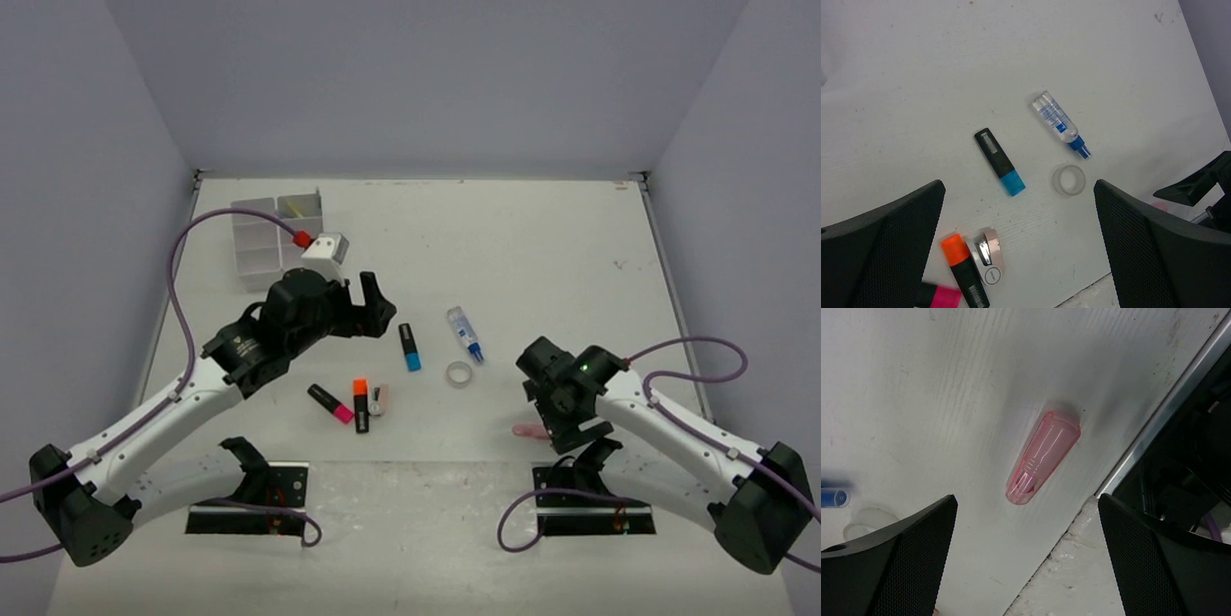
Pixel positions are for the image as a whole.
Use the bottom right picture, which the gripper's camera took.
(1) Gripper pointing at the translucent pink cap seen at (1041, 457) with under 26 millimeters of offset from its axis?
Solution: yes
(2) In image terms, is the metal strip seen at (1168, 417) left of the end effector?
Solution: no
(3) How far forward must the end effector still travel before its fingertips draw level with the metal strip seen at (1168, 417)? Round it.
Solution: That'd be 5 centimeters.
